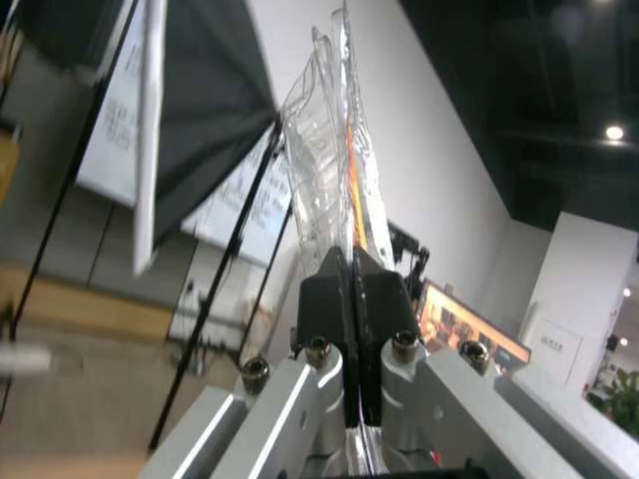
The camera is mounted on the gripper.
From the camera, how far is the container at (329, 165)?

16.4 cm

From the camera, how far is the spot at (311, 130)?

17.2 cm

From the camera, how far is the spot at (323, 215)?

16.7 cm

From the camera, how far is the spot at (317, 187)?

17.0 cm

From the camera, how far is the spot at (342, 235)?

15.5 cm

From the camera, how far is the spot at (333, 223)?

16.2 cm

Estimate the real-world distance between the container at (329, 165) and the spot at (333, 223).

2.2 cm

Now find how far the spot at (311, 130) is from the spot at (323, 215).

3.5 cm

